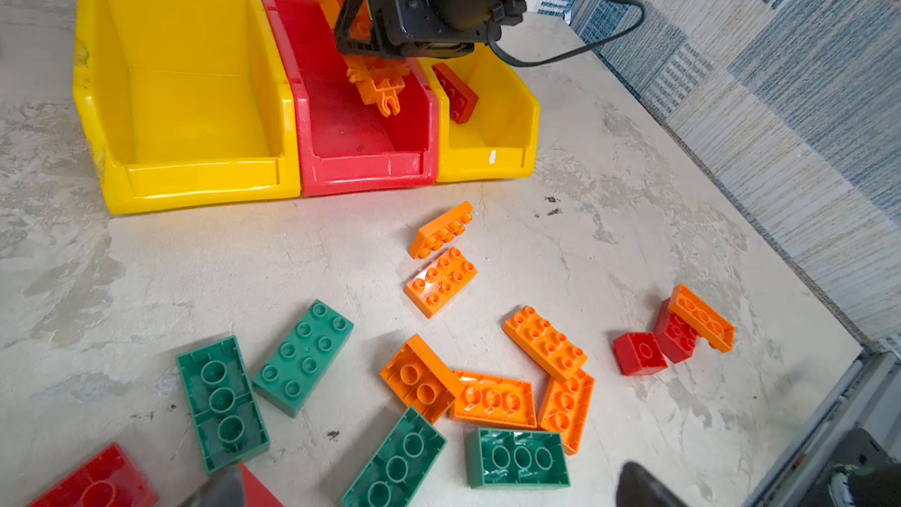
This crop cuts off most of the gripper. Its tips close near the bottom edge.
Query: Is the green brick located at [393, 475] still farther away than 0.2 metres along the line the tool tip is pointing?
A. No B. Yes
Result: A
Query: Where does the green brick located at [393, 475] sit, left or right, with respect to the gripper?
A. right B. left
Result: B
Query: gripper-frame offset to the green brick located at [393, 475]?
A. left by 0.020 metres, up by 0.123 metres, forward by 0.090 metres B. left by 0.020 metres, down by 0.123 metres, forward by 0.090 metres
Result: B
